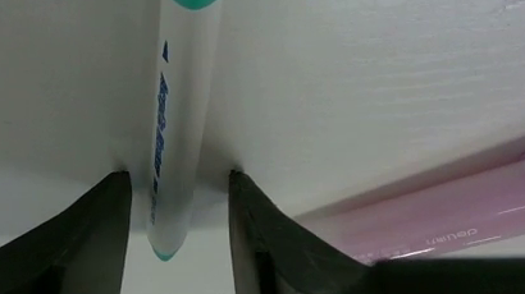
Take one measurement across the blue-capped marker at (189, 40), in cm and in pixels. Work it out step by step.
Real size: about 1.3 cm
Edges: (159, 38), (216, 43)
Size in pixels = sqrt((216 - 159)^2 + (43 - 38)^2) = 57 px
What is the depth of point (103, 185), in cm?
12.6
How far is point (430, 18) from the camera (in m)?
0.111
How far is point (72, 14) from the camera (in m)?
0.111
